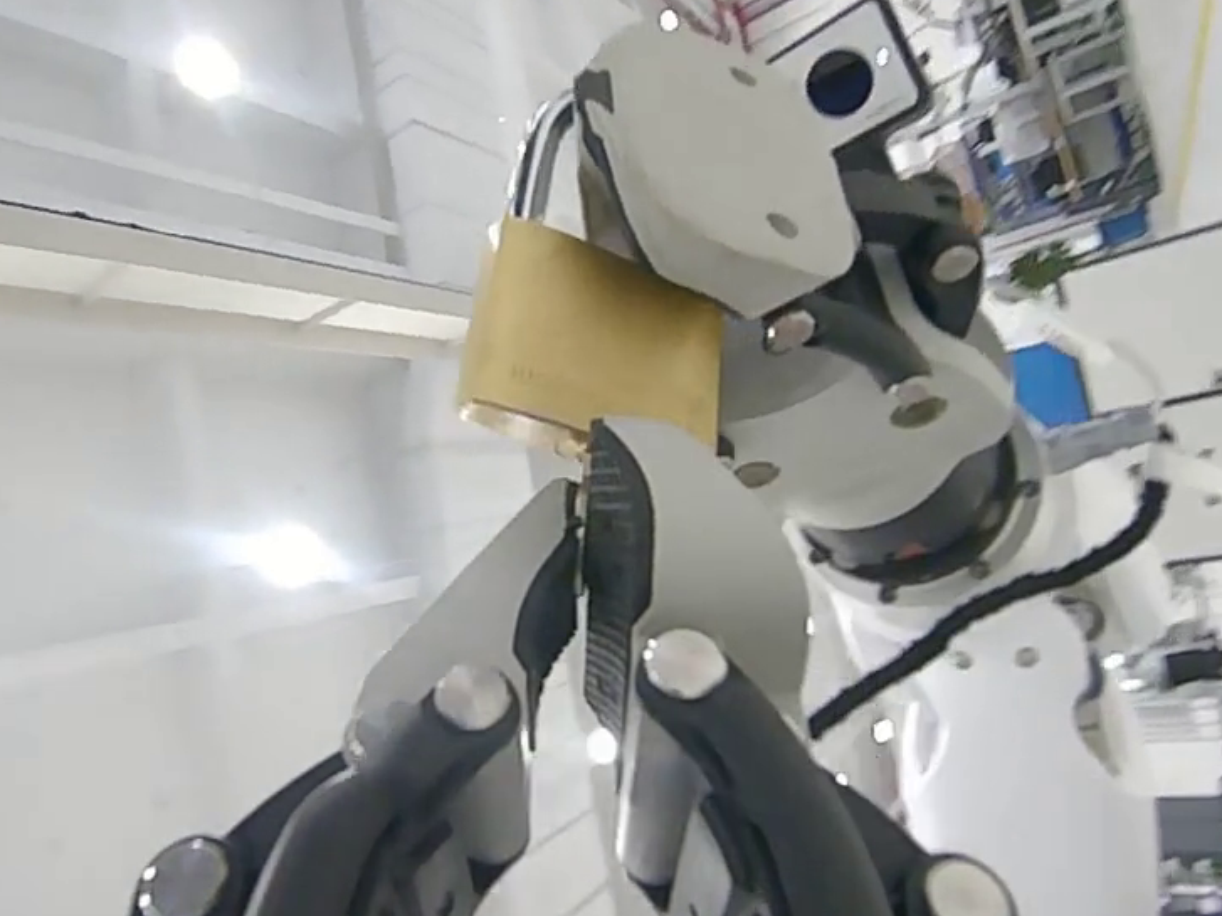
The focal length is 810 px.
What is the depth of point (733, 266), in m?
0.135
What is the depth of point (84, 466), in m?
2.786
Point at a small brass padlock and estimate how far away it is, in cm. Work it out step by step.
Location: (574, 333)
Endpoints: (472, 314), (719, 387)
Span in the image = √((719 - 472)² + (387 - 314)²) = 258 px
Physical span ≈ 4.6 cm
Distance from the camera = focal length · physical span / span in the image = 810 · 4.6 / 258 = 14.4 cm
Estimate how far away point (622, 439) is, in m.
0.118
